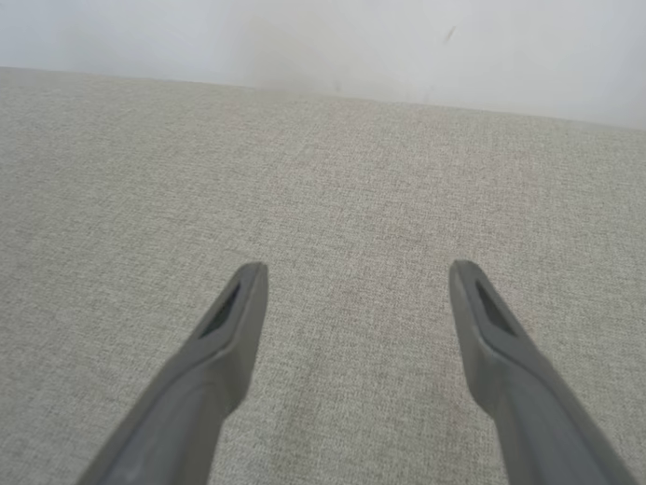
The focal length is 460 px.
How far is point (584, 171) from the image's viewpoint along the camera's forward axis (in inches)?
9.60

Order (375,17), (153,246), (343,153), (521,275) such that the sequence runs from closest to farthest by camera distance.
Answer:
(521,275) → (153,246) → (343,153) → (375,17)

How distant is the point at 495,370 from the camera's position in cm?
7.8

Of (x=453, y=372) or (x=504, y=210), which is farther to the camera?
(x=504, y=210)

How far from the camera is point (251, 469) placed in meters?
0.149

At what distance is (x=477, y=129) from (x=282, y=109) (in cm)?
13.5

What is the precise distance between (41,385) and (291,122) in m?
0.200

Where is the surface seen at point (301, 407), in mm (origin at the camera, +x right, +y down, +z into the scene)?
(-7, 56, 160)

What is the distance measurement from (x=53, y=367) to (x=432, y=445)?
0.459ft

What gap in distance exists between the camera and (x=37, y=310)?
198 millimetres

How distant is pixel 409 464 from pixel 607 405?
0.072 metres

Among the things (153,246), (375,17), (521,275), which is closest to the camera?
(521,275)

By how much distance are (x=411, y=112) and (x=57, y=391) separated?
256mm

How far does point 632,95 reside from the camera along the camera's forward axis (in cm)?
39.1

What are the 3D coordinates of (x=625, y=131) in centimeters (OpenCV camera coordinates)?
(20.5, -7.5, 28.6)

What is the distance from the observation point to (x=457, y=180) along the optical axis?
241mm

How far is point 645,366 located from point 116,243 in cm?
22.8

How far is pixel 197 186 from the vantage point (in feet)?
0.817

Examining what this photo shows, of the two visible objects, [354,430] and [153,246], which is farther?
[153,246]

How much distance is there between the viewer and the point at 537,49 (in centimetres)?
39.4

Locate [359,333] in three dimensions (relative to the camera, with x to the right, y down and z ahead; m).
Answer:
(0.014, 0.035, 0.177)

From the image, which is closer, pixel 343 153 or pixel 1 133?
pixel 343 153

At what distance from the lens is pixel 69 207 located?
244 millimetres
